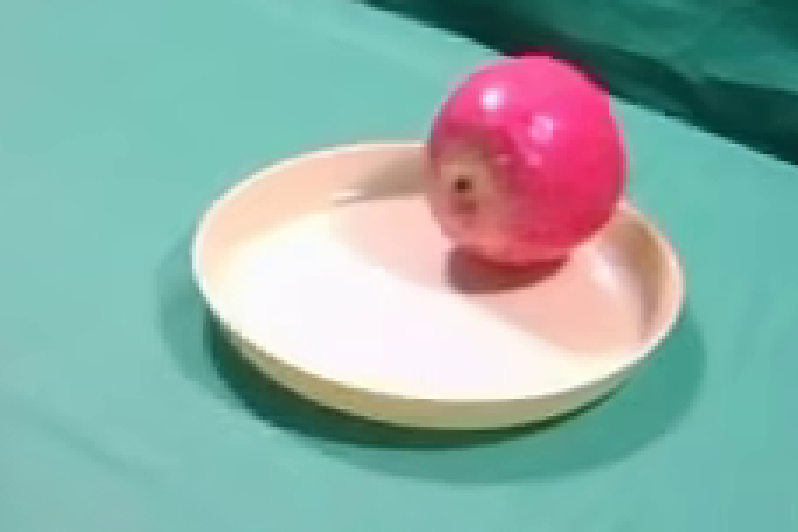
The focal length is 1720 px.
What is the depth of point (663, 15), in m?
0.84
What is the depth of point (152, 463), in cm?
57.5
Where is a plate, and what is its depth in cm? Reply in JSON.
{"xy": [334, 281], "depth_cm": 67.0}
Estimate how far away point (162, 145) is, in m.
0.75
